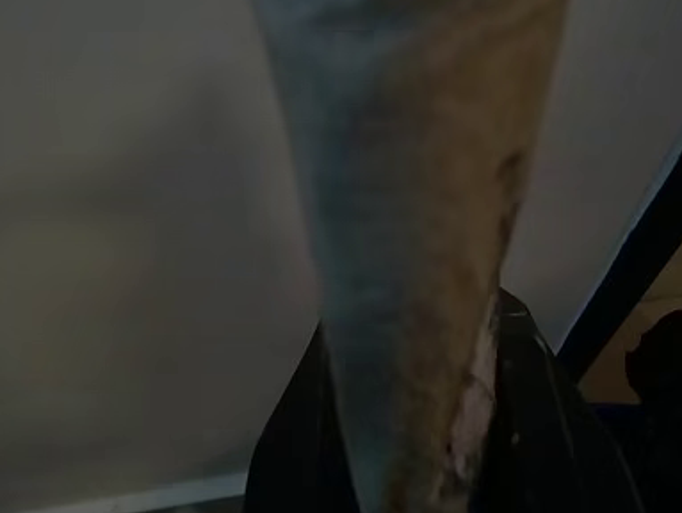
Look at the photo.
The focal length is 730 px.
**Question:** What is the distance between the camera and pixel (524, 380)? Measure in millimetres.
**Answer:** 74 mm

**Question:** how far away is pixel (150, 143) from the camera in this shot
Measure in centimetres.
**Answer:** 27.6 cm

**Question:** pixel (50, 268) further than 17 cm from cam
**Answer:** yes

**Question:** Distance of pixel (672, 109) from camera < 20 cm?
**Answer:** no

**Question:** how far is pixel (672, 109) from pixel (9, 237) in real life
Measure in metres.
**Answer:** 0.291 m

